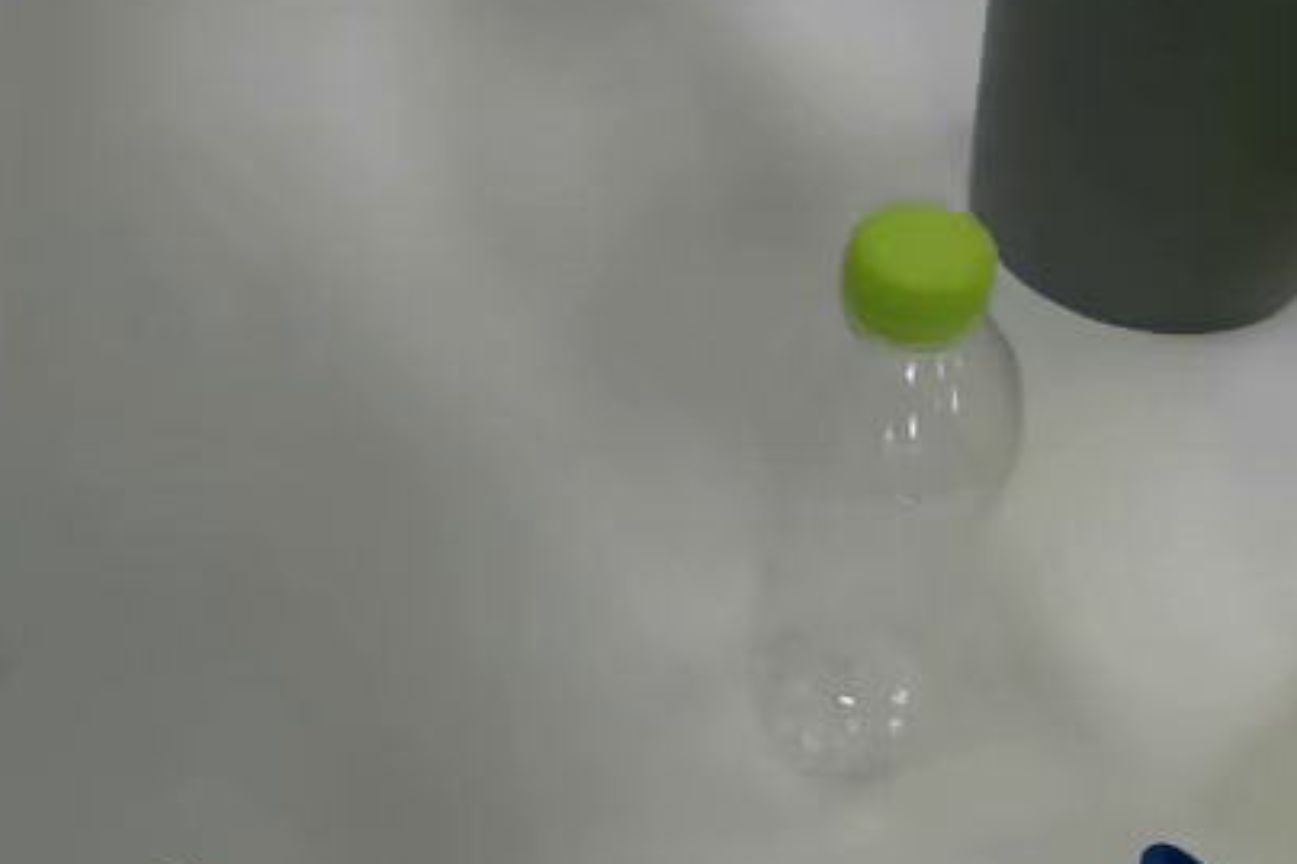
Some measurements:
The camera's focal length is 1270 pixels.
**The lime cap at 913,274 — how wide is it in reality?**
About 30 millimeters, judging by the image.

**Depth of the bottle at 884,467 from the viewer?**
It's roughly 279 millimeters from the lens.

